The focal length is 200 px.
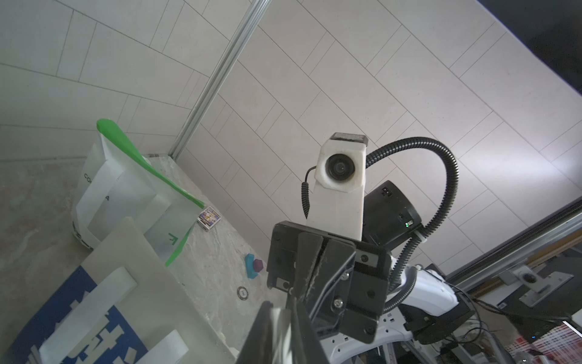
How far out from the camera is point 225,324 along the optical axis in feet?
1.664

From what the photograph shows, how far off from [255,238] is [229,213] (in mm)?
143

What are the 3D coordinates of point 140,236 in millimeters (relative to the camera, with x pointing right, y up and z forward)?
(-160, -48, 229)

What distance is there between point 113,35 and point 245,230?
64.2 centimetres

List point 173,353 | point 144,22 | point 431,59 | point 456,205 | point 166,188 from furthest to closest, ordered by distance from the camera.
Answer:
point 456,205
point 431,59
point 144,22
point 166,188
point 173,353

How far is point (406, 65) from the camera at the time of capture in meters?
0.574

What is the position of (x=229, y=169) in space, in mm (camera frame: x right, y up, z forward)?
(-209, 79, 795)

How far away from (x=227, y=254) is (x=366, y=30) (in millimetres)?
763

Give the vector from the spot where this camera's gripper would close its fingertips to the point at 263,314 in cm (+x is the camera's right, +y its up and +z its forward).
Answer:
(-0.7, 0.5, -1.5)

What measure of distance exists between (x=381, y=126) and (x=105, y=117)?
77.3cm

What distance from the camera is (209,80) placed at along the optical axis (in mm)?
721

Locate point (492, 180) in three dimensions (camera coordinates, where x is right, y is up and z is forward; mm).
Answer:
(589, 27, 567)

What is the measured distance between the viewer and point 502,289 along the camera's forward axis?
0.577 metres

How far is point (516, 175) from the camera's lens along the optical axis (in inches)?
21.63

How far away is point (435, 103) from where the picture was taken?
57.2cm

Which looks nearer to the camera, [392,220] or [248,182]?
[392,220]

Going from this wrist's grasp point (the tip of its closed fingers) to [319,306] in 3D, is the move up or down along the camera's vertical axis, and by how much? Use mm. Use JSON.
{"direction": "down", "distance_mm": 18}

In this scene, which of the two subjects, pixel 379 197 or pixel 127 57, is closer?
pixel 379 197

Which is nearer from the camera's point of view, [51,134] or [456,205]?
[51,134]

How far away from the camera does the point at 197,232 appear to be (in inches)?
25.28

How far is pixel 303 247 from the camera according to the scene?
146mm

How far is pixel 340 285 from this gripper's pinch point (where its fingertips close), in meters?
0.078

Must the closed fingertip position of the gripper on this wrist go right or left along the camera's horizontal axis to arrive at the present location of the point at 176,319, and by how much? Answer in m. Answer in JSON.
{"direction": "left", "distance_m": 0.115}

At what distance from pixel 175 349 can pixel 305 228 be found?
18.5 centimetres

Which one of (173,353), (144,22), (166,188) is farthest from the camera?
(144,22)

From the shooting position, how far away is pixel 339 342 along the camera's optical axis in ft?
1.485

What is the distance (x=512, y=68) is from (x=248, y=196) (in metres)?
0.828
